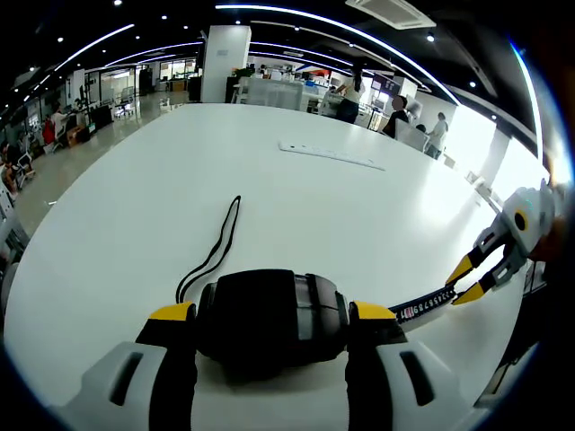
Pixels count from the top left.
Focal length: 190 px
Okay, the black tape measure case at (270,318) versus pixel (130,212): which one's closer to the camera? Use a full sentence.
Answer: The black tape measure case at (270,318) and pixel (130,212) differ in depth, and the closer of them is the black tape measure case at (270,318).
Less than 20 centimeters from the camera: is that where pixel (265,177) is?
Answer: Nope
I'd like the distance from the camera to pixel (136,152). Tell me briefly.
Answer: From the lens, pixel (136,152) is about 31.4 centimeters away.
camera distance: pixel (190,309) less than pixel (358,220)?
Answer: Yep
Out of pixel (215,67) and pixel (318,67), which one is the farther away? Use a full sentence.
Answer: Of pixel (215,67) and pixel (318,67), the camera is farther from pixel (318,67).
